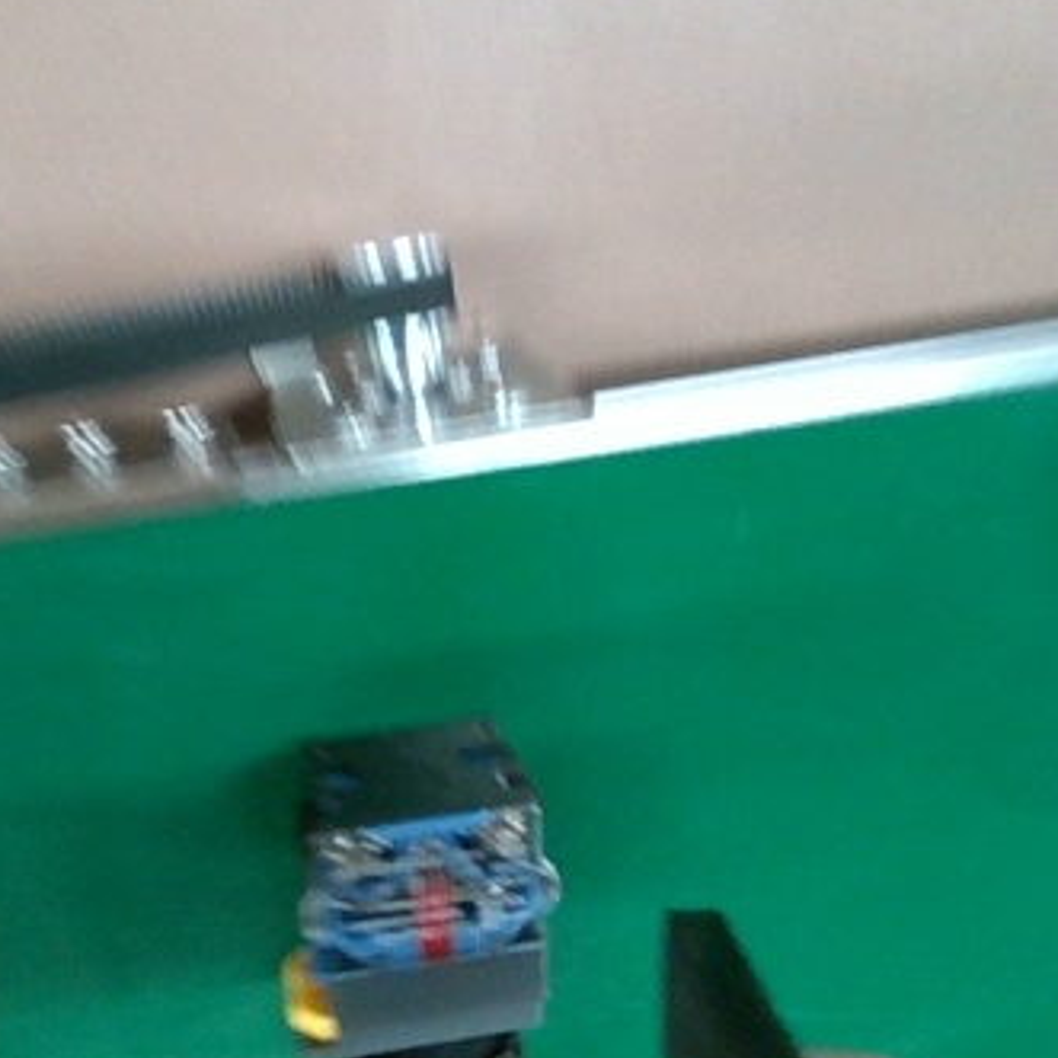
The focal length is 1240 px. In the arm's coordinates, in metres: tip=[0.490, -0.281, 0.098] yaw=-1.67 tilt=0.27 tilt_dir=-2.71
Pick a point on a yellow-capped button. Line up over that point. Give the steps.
Yellow-capped button: pixel (426, 947)
Where the gripper would land: (316, 873)
Offset right in the picture ≈ 0.015 m
Offset up in the picture ≈ -0.014 m
Picture right, in the arm's axes = (cos(yaw), sin(yaw)) = (cos(-1.67), sin(-1.67)) = (-0.099, -0.995)
Picture up, in the arm's axes = (-sin(yaw), cos(yaw)) = (0.995, -0.099)
Move = offset right × picture right + offset up × picture up = 0.015 × (-0.099, -0.995) + (-0.014) × (0.995, -0.099) = (-0.015, -0.014) m
New position = tip + move = (0.490, -0.281) + (-0.015, -0.014) = (0.475, -0.295) m
Length of the move = √((-0.015)² + (-0.014)²) = 0.021 m
Lined up already (within 0.02 m)? 0.021 ≥ 0.02, so no
